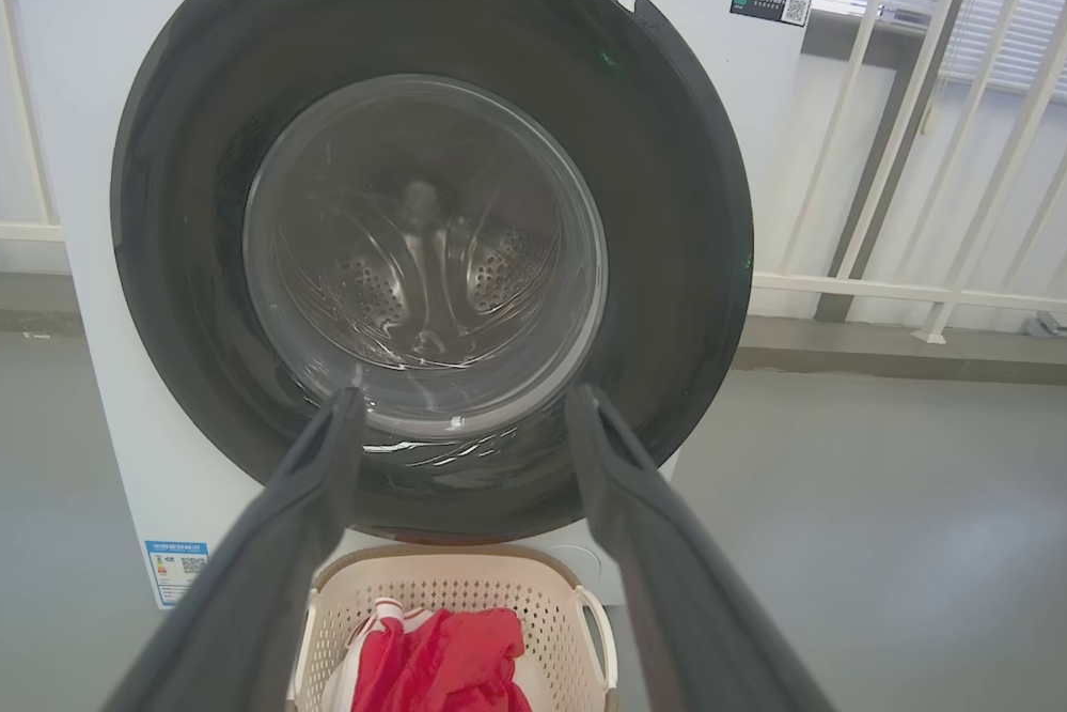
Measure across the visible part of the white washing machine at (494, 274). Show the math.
Real span ≈ 54.3 cm
Edge pixels: (74, 274), (750, 274)
Span in pixels = 750 - 74 = 676 px
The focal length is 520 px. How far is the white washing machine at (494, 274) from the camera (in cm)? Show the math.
Distance = focal length · real span / span in pixels = 520 · 54.3 / 676 = 41.8 cm
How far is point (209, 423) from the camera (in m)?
0.47
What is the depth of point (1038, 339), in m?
1.57
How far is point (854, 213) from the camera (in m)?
1.46
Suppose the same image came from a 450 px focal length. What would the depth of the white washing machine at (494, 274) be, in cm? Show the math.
Distance = focal length · real span / span in pixels = 450 · 54.3 / 676 = 36.1 cm
